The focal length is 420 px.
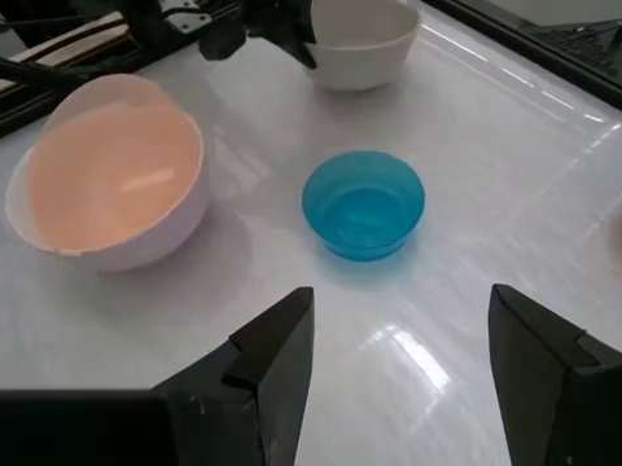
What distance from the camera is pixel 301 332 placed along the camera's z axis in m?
0.09

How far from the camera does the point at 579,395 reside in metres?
0.06

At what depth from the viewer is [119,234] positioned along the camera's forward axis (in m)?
0.44

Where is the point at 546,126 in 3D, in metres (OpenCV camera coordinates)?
(0.293, -0.133, 0.504)

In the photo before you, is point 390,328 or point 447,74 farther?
point 447,74

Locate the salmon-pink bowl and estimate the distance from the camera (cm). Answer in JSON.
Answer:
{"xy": [112, 170], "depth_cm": 46.5}

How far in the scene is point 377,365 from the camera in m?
0.38

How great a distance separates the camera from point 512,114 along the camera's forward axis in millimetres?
522

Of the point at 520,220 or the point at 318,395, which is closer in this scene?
the point at 318,395

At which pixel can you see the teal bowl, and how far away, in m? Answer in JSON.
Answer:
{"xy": [363, 205], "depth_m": 0.466}

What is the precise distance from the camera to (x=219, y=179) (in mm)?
522

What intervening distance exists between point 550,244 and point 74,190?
494mm

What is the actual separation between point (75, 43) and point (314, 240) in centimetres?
53.7

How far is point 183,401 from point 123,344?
1.403 feet

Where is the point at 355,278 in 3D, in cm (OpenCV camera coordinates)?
(4.6, 4.7, 42.6)

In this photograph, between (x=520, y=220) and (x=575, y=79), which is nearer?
(x=520, y=220)

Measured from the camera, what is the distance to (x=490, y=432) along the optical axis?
33.4 cm

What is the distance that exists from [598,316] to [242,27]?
17.48 inches

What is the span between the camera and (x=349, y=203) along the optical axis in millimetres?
468
